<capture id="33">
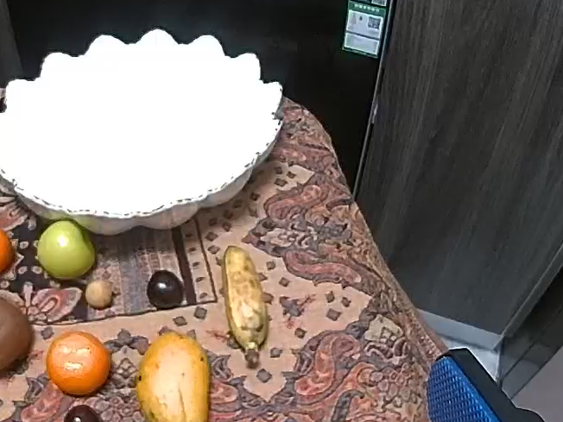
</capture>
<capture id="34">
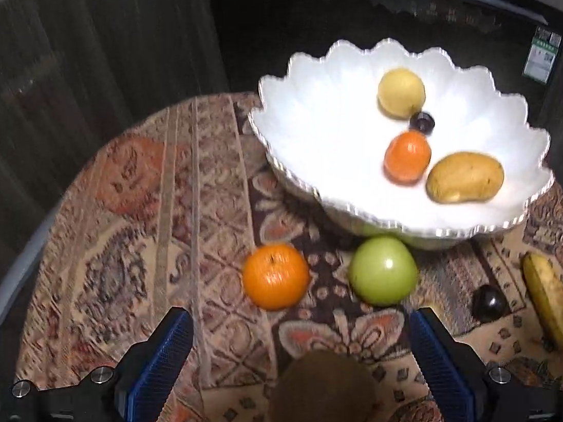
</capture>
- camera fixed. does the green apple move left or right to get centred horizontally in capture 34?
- Left.
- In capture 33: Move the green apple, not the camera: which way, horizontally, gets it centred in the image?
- Right.
